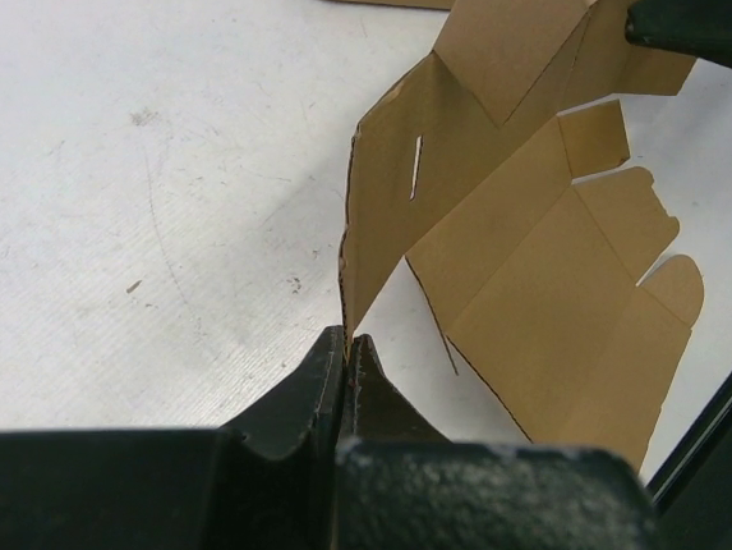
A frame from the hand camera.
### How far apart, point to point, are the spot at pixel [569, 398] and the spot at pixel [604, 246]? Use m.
0.110 metres.

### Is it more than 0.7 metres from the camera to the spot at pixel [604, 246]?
No.

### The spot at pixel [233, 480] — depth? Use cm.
4.0 centimetres.

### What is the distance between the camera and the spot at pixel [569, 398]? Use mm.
320 millimetres.

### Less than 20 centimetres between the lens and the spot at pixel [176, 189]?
No.

